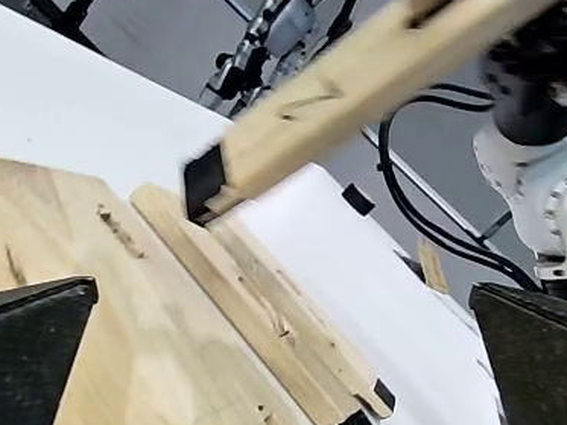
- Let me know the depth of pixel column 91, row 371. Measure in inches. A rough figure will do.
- Its depth is about 6in.
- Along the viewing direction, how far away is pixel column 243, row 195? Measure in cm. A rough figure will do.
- 23cm, roughly.
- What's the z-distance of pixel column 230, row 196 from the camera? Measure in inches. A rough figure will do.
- Roughly 9in from the viewpoint.
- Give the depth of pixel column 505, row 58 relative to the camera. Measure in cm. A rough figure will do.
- About 25cm.
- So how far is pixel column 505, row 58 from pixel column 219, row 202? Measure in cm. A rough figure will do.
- Close to 17cm.
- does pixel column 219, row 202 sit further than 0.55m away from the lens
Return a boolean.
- false
